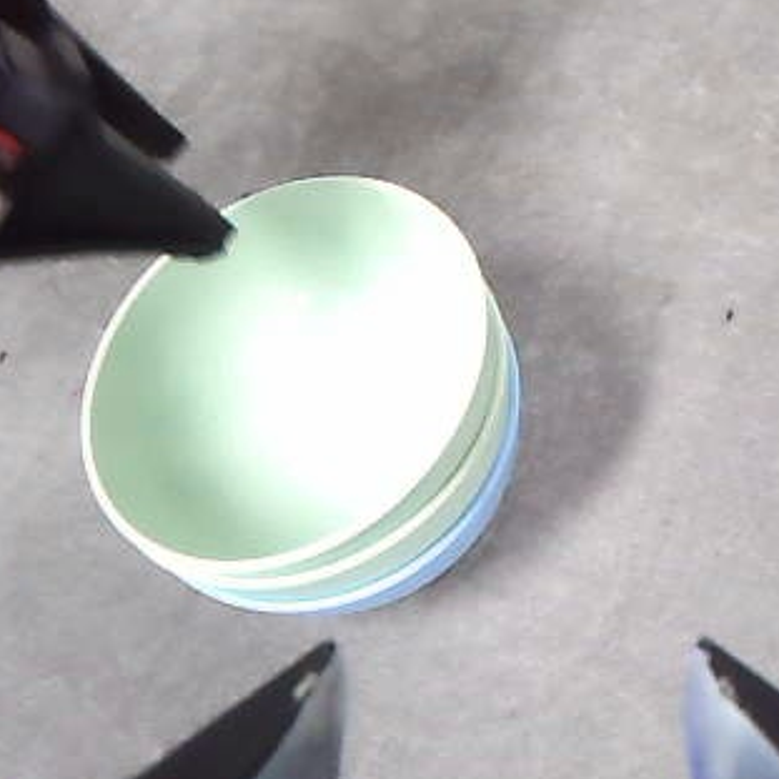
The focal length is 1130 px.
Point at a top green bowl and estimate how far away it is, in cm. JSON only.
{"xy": [284, 381], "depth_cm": 39.9}
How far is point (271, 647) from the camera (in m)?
0.397
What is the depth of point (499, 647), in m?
0.381
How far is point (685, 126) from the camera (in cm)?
45.3
